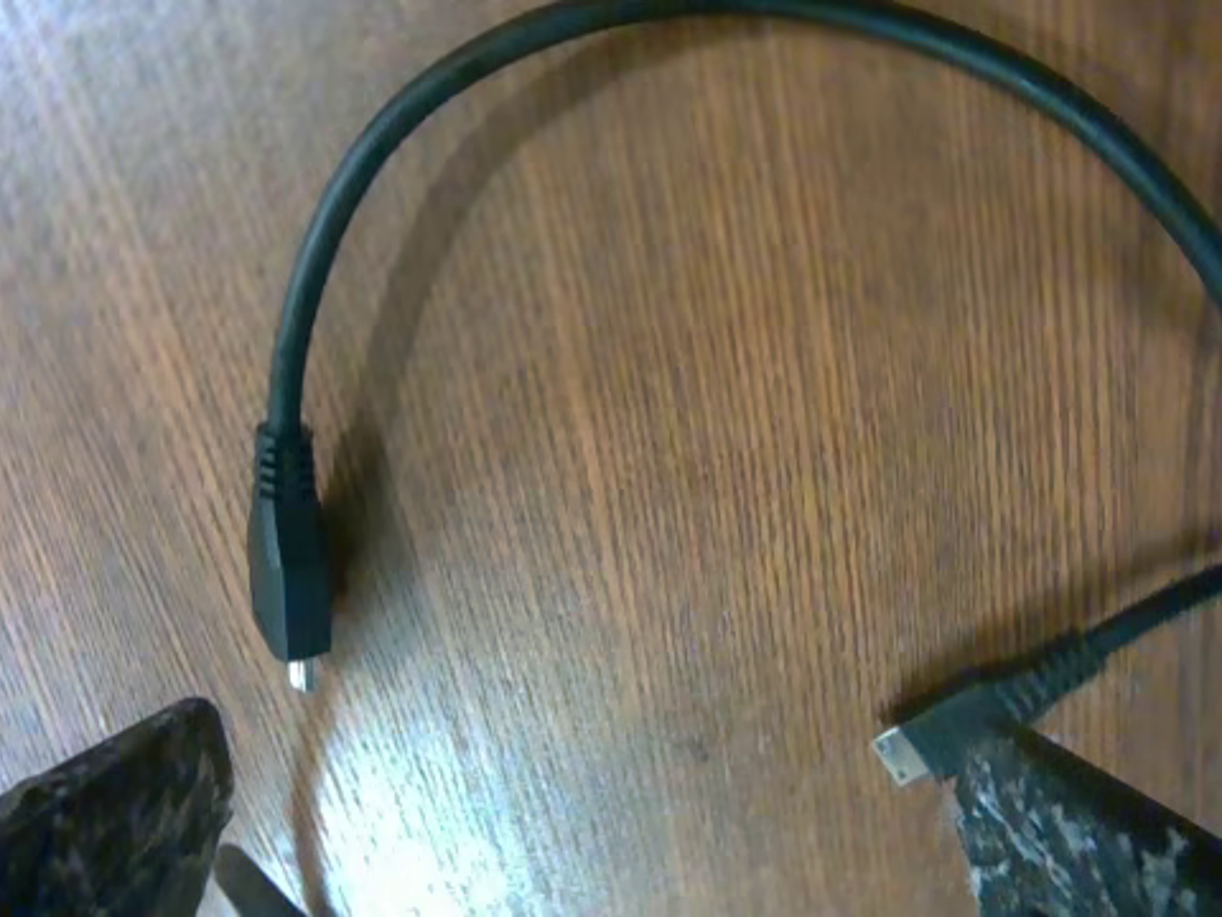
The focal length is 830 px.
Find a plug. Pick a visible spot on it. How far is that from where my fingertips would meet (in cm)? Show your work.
Where the fingertips would meet: pixel (603, 753), depth ~ 9.5 cm
Plug: pixel (288, 559), depth ~ 15.1 cm
Ahead = object depth - fingertip depth = 15.1 - 9.5 = 5.6 cm
Right of the fingertips ~ -5.8 cm
Down from the fingertips ~ -1.6 cm
Distance = sqrt(ahead**2 + right**2 + down**2) = sqrt(5.6**2 + (-5.8)**2 + (-1.6)**2) = 8.2 cm
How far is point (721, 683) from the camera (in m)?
0.170
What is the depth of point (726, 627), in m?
0.166
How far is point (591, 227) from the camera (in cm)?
14.6
